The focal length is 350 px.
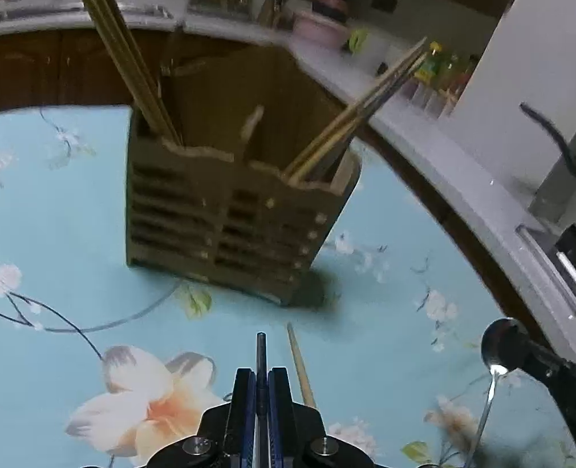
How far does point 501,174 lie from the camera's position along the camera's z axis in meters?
0.762

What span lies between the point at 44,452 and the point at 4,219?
0.222 m

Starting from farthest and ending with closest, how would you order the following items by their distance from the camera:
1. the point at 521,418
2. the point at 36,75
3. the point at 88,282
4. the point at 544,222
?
the point at 36,75 > the point at 544,222 > the point at 521,418 > the point at 88,282

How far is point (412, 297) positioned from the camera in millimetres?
367

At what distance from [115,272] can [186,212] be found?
8.4cm

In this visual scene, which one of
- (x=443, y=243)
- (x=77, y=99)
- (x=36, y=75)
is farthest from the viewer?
(x=77, y=99)

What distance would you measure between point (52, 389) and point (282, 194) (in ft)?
0.645

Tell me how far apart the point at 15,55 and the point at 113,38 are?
3.687ft

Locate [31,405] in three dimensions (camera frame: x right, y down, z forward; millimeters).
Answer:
(-159, 100, 155)

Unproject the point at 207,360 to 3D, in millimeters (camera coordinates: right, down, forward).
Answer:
(-56, 88, 230)

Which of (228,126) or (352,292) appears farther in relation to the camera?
(352,292)

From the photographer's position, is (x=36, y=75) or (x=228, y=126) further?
(x=36, y=75)

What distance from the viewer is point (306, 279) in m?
0.328

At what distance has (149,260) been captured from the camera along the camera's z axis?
26.7 centimetres

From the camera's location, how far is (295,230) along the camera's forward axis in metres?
0.248

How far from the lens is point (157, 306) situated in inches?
9.80

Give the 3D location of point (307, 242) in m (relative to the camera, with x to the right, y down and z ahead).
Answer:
(0.014, 0.006, 0.252)

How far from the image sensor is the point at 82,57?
3.011 feet

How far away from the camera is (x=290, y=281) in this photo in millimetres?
278

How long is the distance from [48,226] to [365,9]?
1783 millimetres

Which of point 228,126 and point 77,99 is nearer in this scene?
point 228,126

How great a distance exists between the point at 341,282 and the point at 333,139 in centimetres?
14.8

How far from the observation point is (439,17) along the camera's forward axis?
113.1 centimetres
